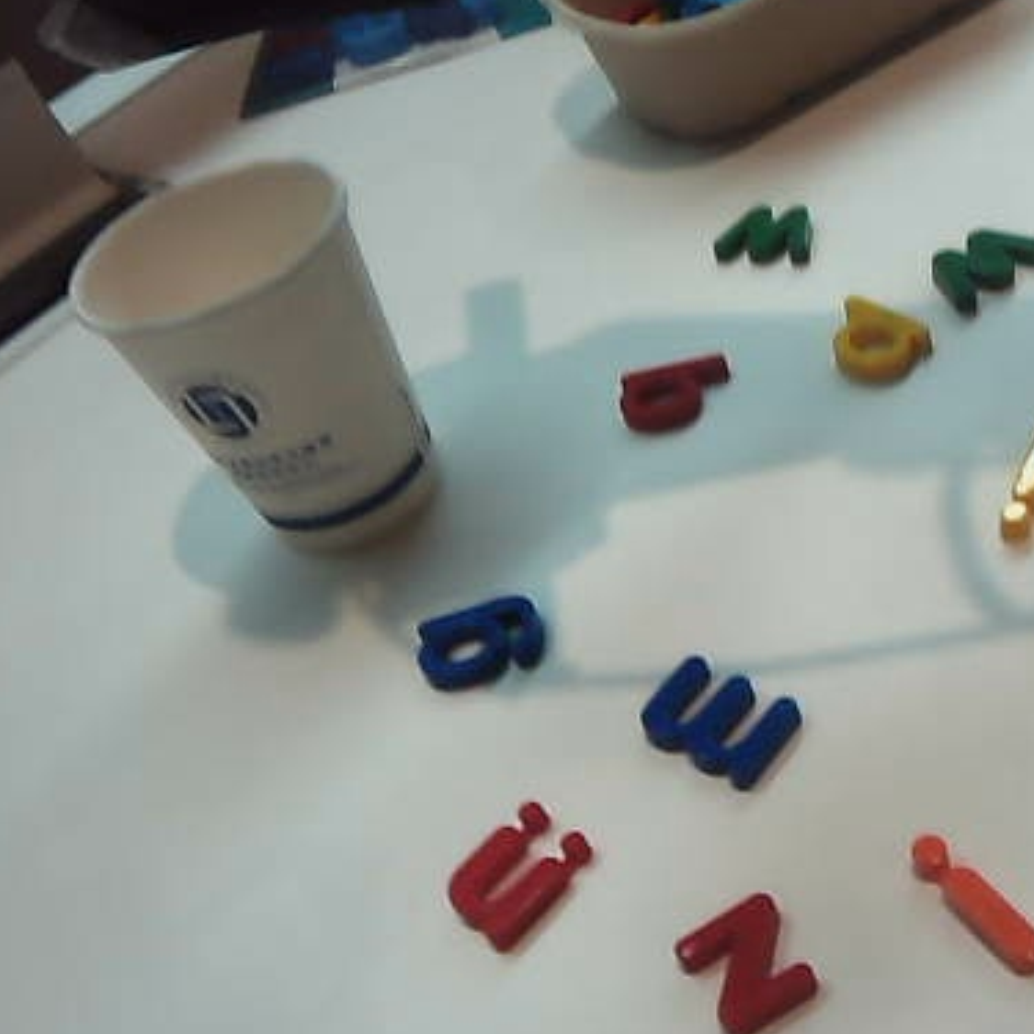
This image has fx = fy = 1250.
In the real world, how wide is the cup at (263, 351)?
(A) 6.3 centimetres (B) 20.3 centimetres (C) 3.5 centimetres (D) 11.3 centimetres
A
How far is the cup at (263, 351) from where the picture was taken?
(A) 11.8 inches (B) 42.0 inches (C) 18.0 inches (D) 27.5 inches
A
